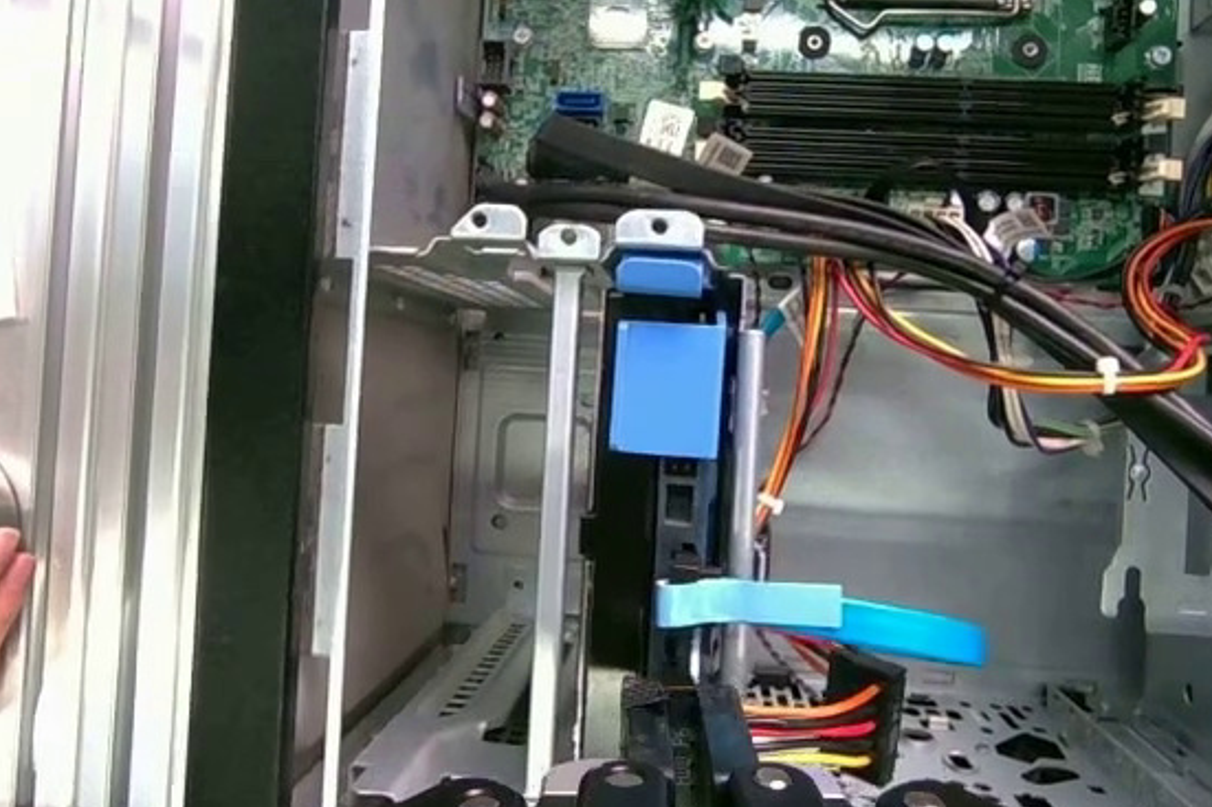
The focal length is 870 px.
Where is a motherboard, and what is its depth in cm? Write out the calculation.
Position in the image: (905, 16)
Edge pixels: (485, 34), (1178, 59)
Size in the image = √((1178 - 485)² + (59 - 34)²) = 693 px
Real size ≈ 24.4 cm
Distance from the camera = focal length · real size / size in the image = 870 · 24.4 / 693 = 30.6 cm
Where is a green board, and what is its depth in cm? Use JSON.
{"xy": [592, 12], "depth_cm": 31.6}
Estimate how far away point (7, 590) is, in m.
0.333
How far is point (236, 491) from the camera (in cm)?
16.0
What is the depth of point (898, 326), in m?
0.242
